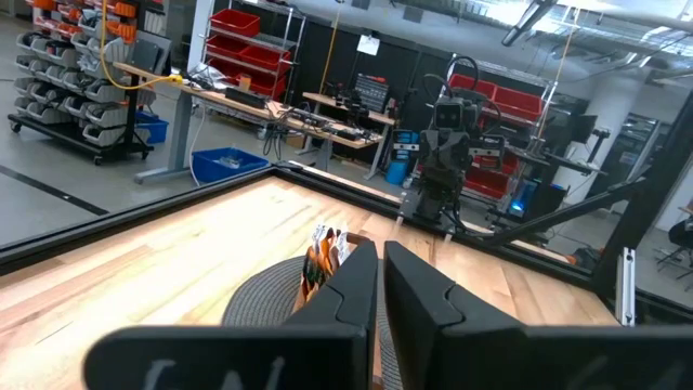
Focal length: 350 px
The camera sees the spot at (353, 174) at a depth of 14.1 feet.
By my estimate, the spot at (148, 139) is 10.4 feet from the camera.
In the real scene, the spot at (353, 174) and the spot at (587, 49) are separated by 10.4 feet, point to point.
Between the spot at (110, 116) and the spot at (587, 49), the one more in the foreground is the spot at (110, 116).
The spot at (110, 116) and the spot at (459, 286) are 10.3 feet apart.
